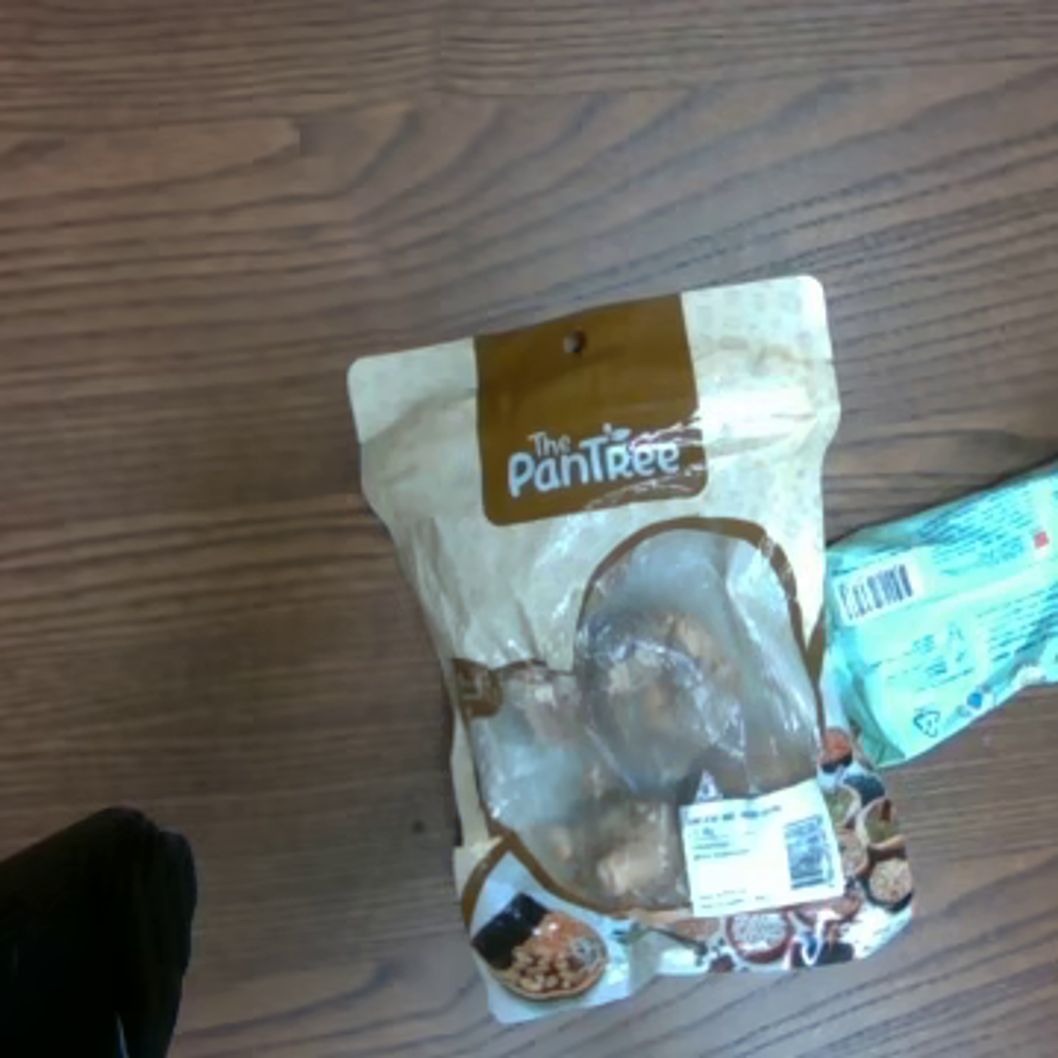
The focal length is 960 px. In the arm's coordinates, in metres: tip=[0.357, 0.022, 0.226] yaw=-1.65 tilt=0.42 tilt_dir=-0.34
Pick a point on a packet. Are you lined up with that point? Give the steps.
Packet: at (592, 445)
Where the gripper would land: (557, 608)
Offset right in the image: about 0.010 m
Offset up in the image: about 0.050 m
Image right, in the arm's axes = (cos(yaw), sin(yaw)) = (cos(-1.65), sin(-1.65)) = (-0.079, -0.997)
Image up, in the arm's axes = (-sin(yaw), cos(yaw)) = (0.997, -0.079)
Move = offset right * image right + offset up * image up = 0.010 * (-0.079, -0.997) + 0.050 * (0.997, -0.079) = (0.049, -0.014) m
Goal = tip + move = (0.357, 0.022) + (0.049, -0.014) = (0.406, 0.008) m
Length of the move = sqrt(0.049^2 + (-0.014)^2) = 0.051 m
Lined up (within 0.02 m)? 0.051 >= 0.02, so no
